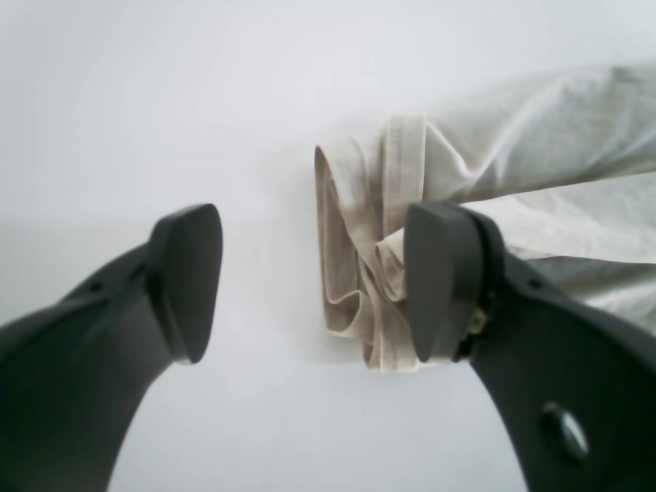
The z-distance from the camera to the spot at (x=17, y=54) is 170 mm.
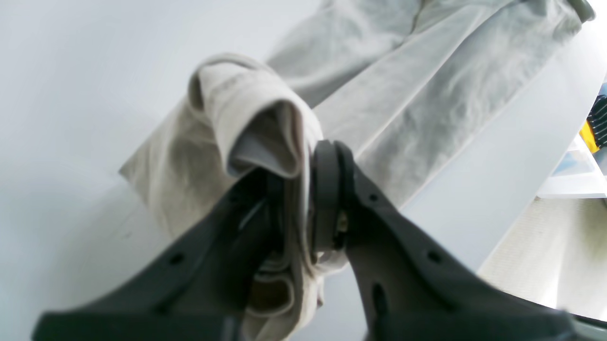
The z-distance from the camera to the spot at (x=442, y=94) is 237 mm.
